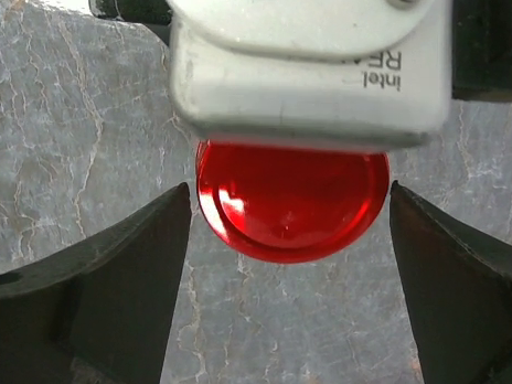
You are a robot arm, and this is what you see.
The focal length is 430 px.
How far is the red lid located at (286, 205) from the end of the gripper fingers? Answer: approx. 8 mm
